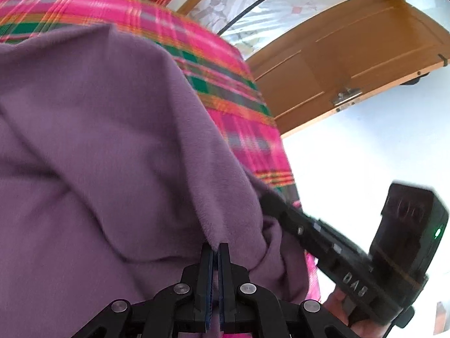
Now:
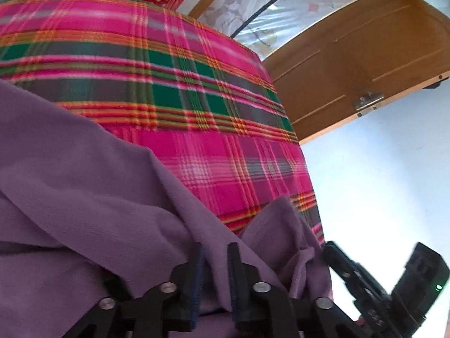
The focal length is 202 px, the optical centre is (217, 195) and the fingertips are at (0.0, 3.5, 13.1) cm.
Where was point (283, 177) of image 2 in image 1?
[261, 153]
